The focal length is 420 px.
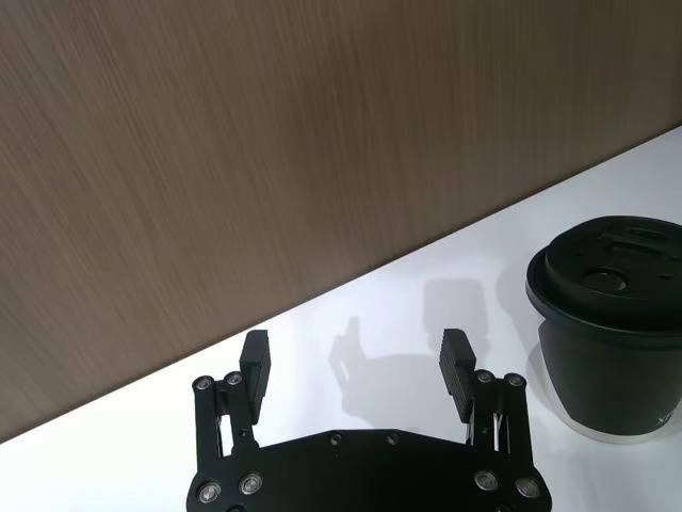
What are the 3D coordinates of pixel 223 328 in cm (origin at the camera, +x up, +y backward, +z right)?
(-6.5, -38.9, -10.8)

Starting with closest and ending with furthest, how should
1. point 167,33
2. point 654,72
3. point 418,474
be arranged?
point 418,474 → point 167,33 → point 654,72

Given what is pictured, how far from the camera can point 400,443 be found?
0.388ft

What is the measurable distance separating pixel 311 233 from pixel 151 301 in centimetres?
15.0

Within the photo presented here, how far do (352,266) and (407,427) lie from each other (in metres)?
0.190

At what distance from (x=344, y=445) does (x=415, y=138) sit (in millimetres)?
340

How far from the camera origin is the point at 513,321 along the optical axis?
0.327 metres

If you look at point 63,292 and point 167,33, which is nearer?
point 167,33

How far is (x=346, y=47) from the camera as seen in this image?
0.342 metres

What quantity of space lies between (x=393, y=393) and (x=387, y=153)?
0.220 meters

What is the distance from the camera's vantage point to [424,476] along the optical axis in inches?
4.31

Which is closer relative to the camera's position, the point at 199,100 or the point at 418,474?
the point at 418,474

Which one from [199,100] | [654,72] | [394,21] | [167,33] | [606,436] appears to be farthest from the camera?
[654,72]

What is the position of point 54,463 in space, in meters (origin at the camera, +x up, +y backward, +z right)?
(-0.149, -0.302, -0.207)

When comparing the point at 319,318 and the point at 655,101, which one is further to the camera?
the point at 655,101

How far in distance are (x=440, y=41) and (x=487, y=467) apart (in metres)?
0.371

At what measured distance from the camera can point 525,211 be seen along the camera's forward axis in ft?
1.521

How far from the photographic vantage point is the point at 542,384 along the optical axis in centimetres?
27.1

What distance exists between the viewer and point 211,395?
0.484 feet

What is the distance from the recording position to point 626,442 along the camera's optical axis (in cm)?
22.9

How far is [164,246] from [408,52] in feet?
0.875

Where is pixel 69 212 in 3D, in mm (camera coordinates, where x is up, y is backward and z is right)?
(32, -295, -192)

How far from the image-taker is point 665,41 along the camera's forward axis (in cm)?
51.1
